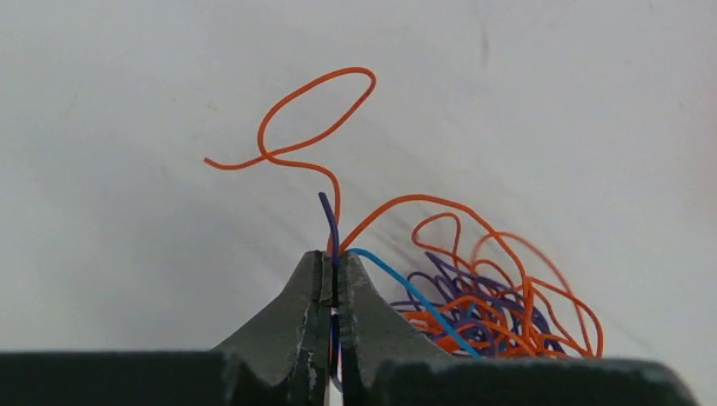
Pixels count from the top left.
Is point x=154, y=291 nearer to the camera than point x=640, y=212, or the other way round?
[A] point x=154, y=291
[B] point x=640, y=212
A
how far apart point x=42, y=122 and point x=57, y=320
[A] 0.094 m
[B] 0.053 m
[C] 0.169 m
A
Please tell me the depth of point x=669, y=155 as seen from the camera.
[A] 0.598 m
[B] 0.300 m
B
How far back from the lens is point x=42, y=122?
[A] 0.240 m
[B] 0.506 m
A
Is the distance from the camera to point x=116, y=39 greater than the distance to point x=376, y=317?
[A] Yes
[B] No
A
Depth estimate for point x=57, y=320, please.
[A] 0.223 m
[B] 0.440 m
A
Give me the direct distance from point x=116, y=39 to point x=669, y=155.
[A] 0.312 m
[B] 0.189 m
A
